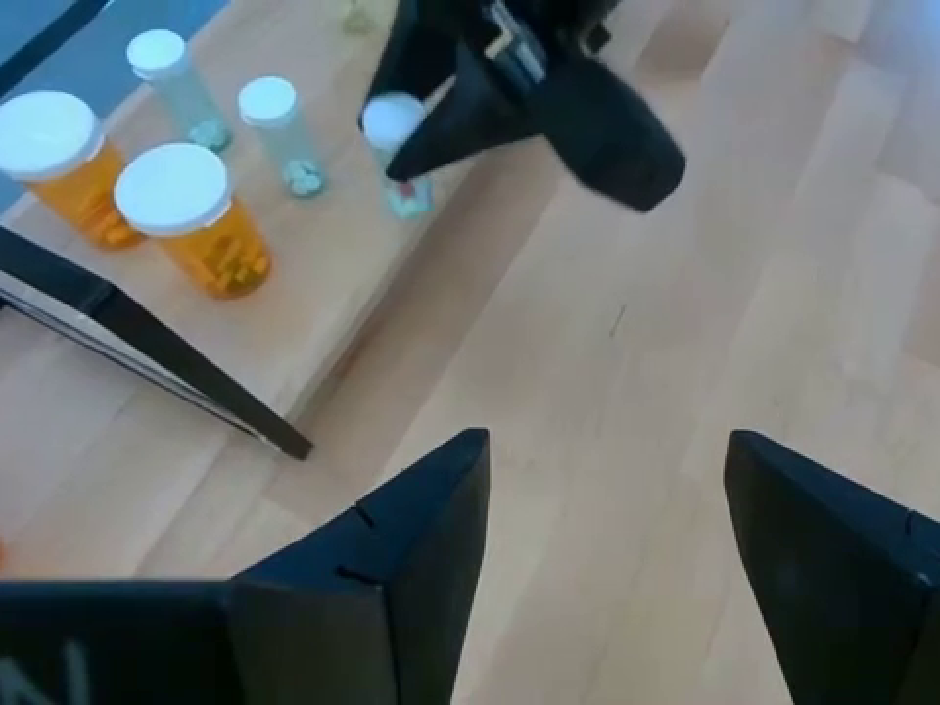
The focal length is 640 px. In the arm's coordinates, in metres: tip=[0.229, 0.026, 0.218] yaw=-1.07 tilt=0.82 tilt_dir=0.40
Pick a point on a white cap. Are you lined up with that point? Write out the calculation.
White cap: at (173, 192)
Going straight down, the gripper lands at: (527, 605)
Error right in the picture ~ -0.157 m
Error up in the picture ~ 0.150 m
Picture right, in the arm's axes = (cos(yaw), sin(yaw)) = (cos(-1.07), sin(-1.07)) = (0.480, -0.877)
Picture up, in the arm's axes = (-sin(yaw), cos(yaw)) = (0.877, 0.480)
Move = error right * picture right + error up * picture up = -0.157 * (0.480, -0.877) + 0.150 * (0.877, 0.480) = (0.056, 0.210) m
New position = tip + move = (0.229, 0.026) + (0.056, 0.210) = (0.285, 0.236) m
Distance to move = sqrt(0.056**2 + 0.210**2) = 0.217 m
Lined up (within 0.02 m)? 0.217 >= 0.02, so no
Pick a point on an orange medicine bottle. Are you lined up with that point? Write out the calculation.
Orange medicine bottle: at (46, 145)
Going straight down, the gripper lands at: (527, 605)
Error right in the picture ~ -0.218 m
Error up in the picture ~ 0.173 m
Picture right, in the arm's axes = (cos(yaw), sin(yaw)) = (cos(-1.07), sin(-1.07)) = (0.480, -0.877)
Picture up, in the arm's axes = (-sin(yaw), cos(yaw)) = (0.877, 0.480)
Move = error right * picture right + error up * picture up = -0.218 * (0.480, -0.877) + 0.173 * (0.877, 0.480) = (0.047, 0.274) m
New position = tip + move = (0.229, 0.026) + (0.047, 0.274) = (0.276, 0.300) m
Distance to move = sqrt(0.047**2 + 0.274**2) = 0.278 m
Lined up (within 0.02 m)? 0.278 >= 0.02, so no
